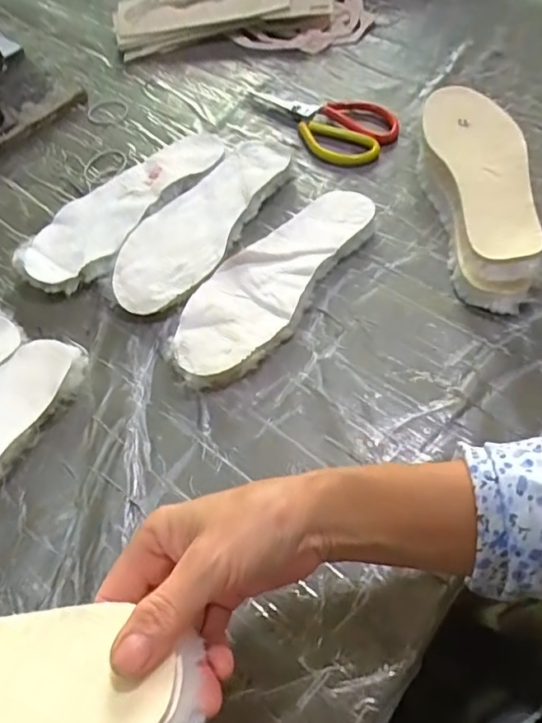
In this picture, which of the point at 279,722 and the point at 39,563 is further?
the point at 39,563

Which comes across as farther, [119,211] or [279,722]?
[119,211]

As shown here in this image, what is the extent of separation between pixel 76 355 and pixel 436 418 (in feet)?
0.970

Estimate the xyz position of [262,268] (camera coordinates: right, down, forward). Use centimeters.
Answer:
(-0.8, -8.5, 51.2)

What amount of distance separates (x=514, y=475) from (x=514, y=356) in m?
0.195

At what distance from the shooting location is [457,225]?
52.1cm

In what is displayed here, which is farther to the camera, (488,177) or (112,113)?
(112,113)

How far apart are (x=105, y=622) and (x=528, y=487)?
213mm

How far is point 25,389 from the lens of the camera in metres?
0.448

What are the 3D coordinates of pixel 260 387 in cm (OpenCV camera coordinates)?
(-0.8, 2.1, 46.2)

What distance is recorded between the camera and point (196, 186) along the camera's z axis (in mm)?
590

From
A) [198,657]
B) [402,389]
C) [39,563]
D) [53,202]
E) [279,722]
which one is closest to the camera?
[198,657]

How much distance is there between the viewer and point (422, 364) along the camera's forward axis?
46.5cm

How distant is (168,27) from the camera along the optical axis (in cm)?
75.0

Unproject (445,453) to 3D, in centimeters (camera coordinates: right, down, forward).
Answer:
(12.7, 6.7, 41.1)

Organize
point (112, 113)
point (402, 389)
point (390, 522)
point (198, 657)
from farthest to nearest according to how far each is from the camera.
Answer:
point (112, 113), point (402, 389), point (390, 522), point (198, 657)

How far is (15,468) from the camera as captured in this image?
0.427 m

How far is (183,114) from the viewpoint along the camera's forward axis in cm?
67.7

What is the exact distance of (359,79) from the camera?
0.687 meters

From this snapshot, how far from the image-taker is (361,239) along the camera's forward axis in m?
0.528

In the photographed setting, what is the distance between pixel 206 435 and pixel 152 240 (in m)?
0.212

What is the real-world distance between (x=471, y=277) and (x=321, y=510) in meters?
0.294

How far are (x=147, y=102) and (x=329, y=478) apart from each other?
1.912ft
